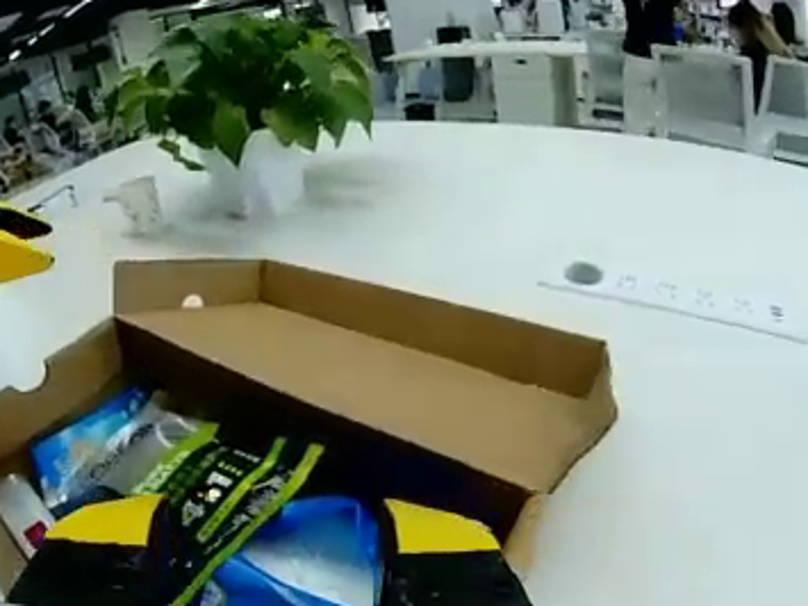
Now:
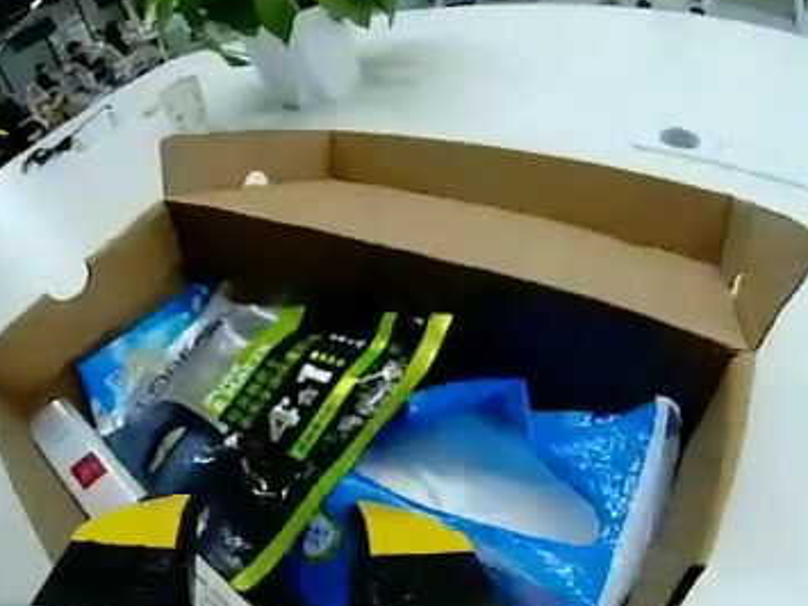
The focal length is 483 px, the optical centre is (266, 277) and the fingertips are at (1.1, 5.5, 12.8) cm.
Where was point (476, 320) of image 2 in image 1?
[343, 450]
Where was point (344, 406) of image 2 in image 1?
[238, 506]
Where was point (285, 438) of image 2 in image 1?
[193, 525]
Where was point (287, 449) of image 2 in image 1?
[194, 534]
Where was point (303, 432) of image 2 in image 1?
[206, 522]
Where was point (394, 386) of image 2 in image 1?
[275, 495]
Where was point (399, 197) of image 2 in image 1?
[313, 327]
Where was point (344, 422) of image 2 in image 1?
[237, 518]
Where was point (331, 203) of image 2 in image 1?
[252, 333]
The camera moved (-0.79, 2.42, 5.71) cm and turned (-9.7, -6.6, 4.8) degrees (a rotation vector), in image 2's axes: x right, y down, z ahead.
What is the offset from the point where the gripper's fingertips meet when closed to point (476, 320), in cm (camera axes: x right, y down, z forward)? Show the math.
In image 1: (343, 450)
Lens distortion: too large to triangulate
Depth by eye ~ 15.3 cm
Right of the camera ~ 7.1 cm
Down from the camera ~ 1.5 cm
Offset = (right, down, depth) - fingertips = (7.1, 1.5, 15.3) - (1.1, 5.5, 12.8) = (6.0, -4.0, 2.5) cm
Between the fingers? no
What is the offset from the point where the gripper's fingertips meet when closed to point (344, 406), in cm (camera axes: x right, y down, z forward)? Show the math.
In image 1: (238, 506)
Lens distortion: too large to triangulate
Depth by eye ~ 16.0 cm
Right of the camera ~ 2.7 cm
Down from the camera ~ 4.4 cm
Offset = (right, down, depth) - fingertips = (2.7, 4.4, 16.0) - (1.1, 5.5, 12.8) = (1.6, -1.1, 3.2) cm
Between the fingers? no
